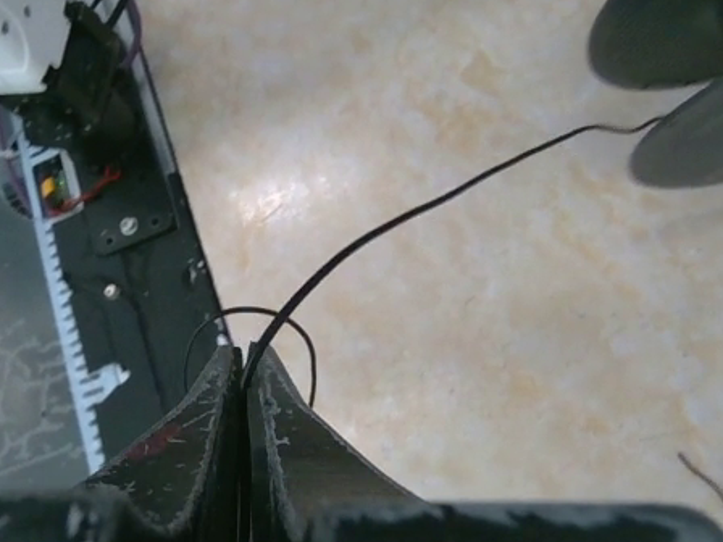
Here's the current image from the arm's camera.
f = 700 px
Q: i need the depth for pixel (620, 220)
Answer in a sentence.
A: Along the camera's viewing axis, pixel (620, 220) is 496 mm out.
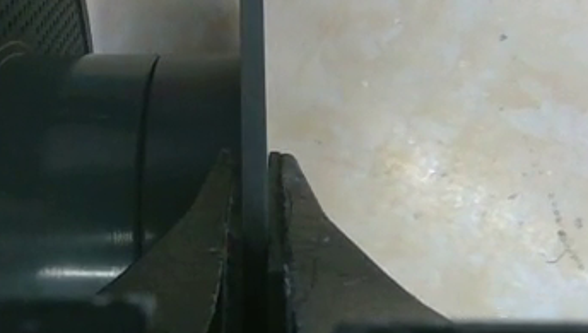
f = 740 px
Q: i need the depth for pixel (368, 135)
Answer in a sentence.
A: Along the camera's viewing axis, pixel (368, 135) is 294 mm out.
